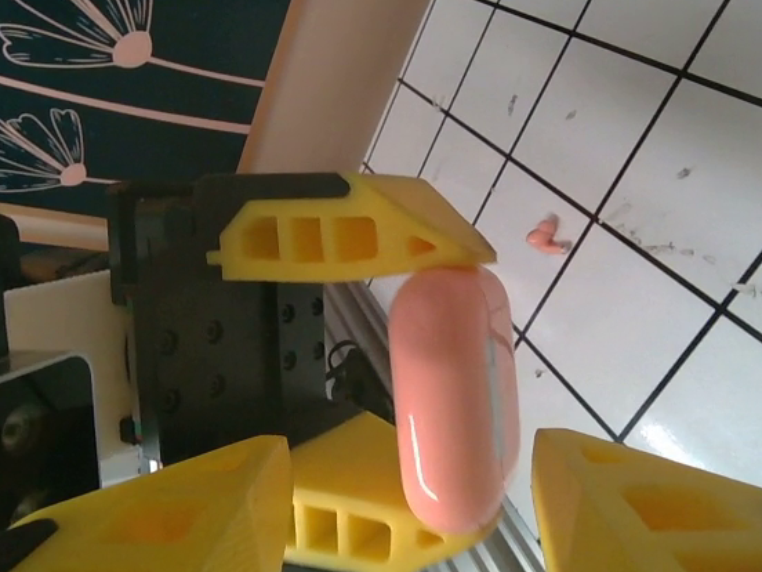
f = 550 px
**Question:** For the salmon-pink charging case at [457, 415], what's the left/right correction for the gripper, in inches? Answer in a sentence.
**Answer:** I need to move sideways to line up with the salmon-pink charging case at [457, 415], and the move is 0.4in right.

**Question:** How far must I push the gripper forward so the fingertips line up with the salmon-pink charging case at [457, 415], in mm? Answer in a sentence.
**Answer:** The salmon-pink charging case at [457, 415] lies ahead of the gripper tips, along the gripper axis, by 19mm.

